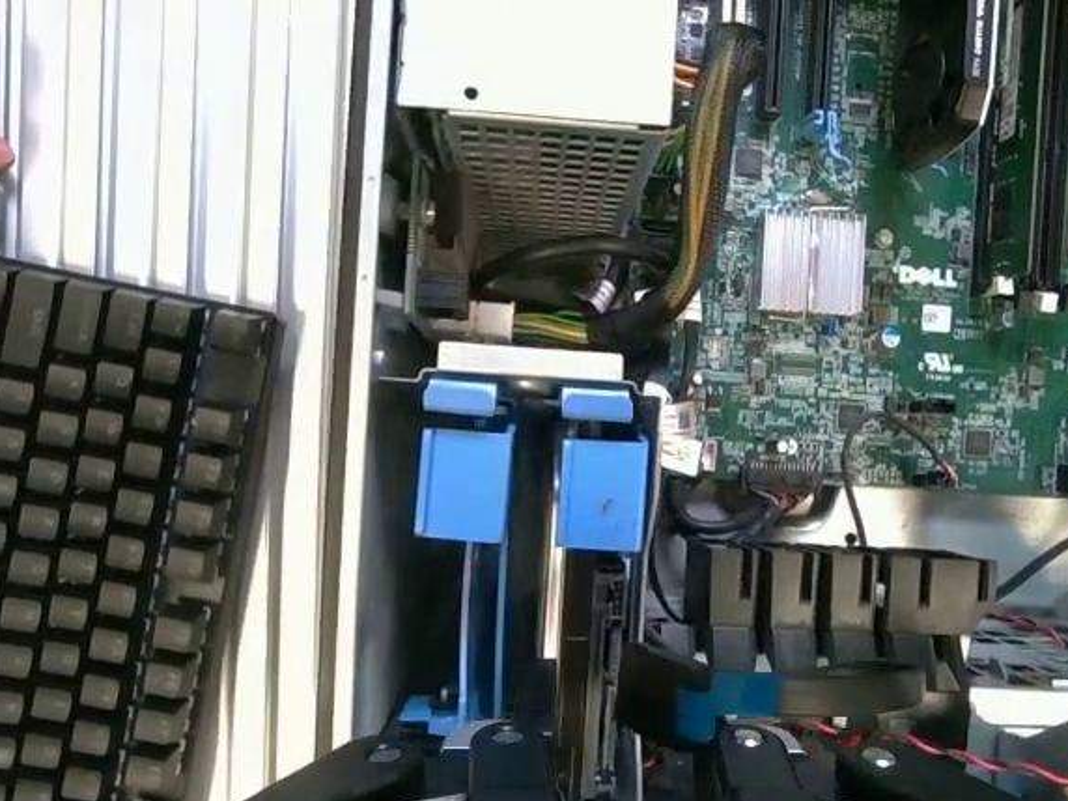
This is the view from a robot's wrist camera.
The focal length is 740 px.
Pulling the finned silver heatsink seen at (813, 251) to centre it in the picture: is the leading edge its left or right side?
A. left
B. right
A. left
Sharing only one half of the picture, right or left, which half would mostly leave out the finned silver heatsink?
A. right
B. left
B. left
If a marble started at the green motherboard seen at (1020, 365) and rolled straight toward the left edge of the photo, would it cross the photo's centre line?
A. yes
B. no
A. yes
